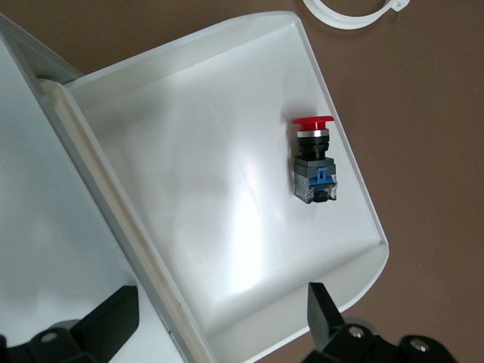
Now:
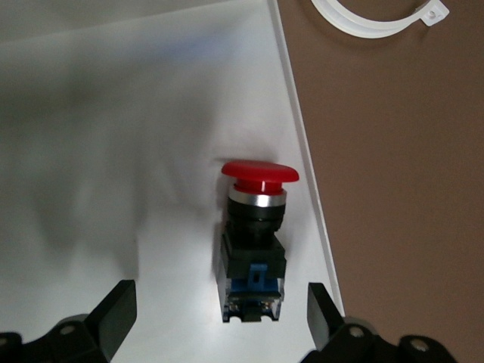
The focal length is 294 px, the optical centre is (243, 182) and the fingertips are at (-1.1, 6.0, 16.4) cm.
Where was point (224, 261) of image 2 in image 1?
[300, 173]
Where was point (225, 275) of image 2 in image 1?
[304, 177]
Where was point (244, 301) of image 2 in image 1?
[316, 190]
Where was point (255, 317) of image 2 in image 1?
[324, 198]
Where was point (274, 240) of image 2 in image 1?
[326, 157]
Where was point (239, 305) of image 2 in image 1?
[314, 193]
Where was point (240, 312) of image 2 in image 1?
[315, 198]
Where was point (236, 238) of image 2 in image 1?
[307, 156]
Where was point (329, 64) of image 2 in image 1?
[329, 52]
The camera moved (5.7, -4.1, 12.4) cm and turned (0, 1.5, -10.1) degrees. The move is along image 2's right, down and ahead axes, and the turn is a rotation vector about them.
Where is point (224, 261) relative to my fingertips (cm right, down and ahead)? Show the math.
Match in image 1: (300, 173)
Lens distortion: small
With the camera's turn undone = (300, 173) rotated by (0, -1.5, 10.1) degrees = (293, 182)
Shift in y = 182 - 261 = -79 px
Pixels from centre = 182 - 182 = 0 px
Depth = (focal length × move down - pixels from centre × move ahead) / shift = (294 × (-4.1) - 0 × 12.4) / (-79) = (-1205.4 - 0) / (-79) = -1205.4 / (-79) = 15.3 cm
Right of the camera = (x - centre x) × depth / focal length = (224 - 243) × 15.3 / 294 = -1.0 cm
Down from the camera = (y - centre y) × depth / focal length = (261 - 182) × 15.3 / 294 = 4.1 cm
From the fingertips = (right, down, depth) - fingertips = (-1.0, 4.1, 15.3) - (-1.1, 6.0, 16.4) = (0.1, -1.9, -1.1) cm
Between the fingers? no
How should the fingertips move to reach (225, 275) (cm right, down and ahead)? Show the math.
Match in image 1: (304, 177)
Lens distortion: small
With the camera's turn undone = (304, 177) rotated by (0, -1.5, 10.1) degrees = (296, 187)
Shift in y = 187 - 275 = -88 px
Pixels from centre = 187 - 182 = 5 px
Depth = (focal length × move down - pixels from centre × move ahead) / shift = (294 × (-4.1) - 5 × 12.4) / (-88) = (-1205.4 - 62) / (-88) = -1267.4 / (-88) = 14.4 cm
Right of the camera = (x - centre x) × depth / focal length = (225 - 243) × 14.4 / 294 = -0.9 cm
Down from the camera = (y - centre y) × depth / focal length = (275 - 182) × 14.4 / 294 = 4.6 cm
From the fingertips = (right, down, depth) - fingertips = (-0.9, 4.6, 14.4) - (-1.1, 6.0, 16.4) = (0.2, -1.4, -2.0) cm
Between the fingers? maybe
